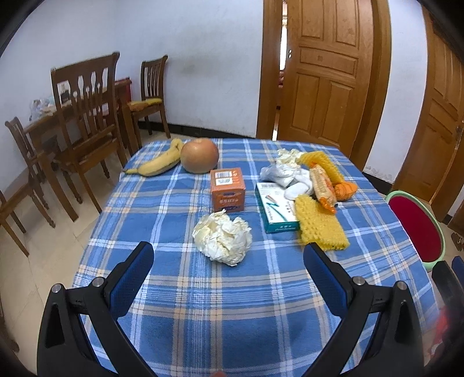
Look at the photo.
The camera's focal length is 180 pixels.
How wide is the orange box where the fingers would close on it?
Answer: 44 millimetres
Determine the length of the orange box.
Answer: 62 millimetres
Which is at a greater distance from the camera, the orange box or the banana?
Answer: the banana
